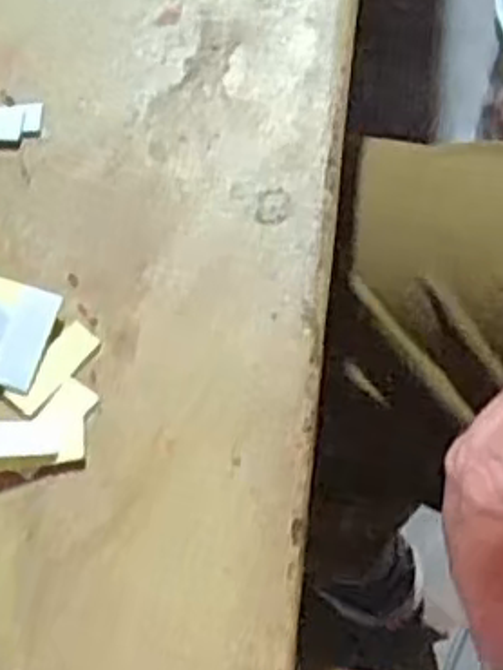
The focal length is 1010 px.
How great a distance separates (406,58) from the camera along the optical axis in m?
1.208

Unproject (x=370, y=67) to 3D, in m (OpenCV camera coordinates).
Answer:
(0.145, -0.325, 1.205)

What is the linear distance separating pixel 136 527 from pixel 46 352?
57mm

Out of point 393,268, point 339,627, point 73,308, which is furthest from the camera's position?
point 339,627

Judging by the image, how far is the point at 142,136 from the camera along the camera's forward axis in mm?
316

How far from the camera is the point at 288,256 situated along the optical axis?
0.299m

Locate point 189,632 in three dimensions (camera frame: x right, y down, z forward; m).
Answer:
(-0.016, 0.074, 0.262)

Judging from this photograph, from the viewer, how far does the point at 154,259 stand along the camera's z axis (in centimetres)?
30.0

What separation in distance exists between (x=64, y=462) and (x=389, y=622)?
23.90 inches

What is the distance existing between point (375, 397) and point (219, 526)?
0.161 m

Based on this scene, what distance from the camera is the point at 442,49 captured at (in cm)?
121.5

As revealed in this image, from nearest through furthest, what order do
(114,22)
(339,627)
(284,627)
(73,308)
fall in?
(284,627)
(73,308)
(114,22)
(339,627)

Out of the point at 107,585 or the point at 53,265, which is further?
the point at 53,265

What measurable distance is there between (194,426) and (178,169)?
82mm

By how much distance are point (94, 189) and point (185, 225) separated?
0.104 feet

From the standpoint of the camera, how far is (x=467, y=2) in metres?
1.211

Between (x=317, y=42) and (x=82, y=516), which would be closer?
(x=82, y=516)

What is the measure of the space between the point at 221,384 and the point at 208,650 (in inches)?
2.72

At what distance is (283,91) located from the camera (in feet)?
1.046

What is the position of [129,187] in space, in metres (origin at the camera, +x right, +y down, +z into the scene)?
(-0.038, -0.046, 0.309)

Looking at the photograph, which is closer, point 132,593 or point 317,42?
point 132,593

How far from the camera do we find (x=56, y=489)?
10.90 inches

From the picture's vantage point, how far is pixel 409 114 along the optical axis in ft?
4.004
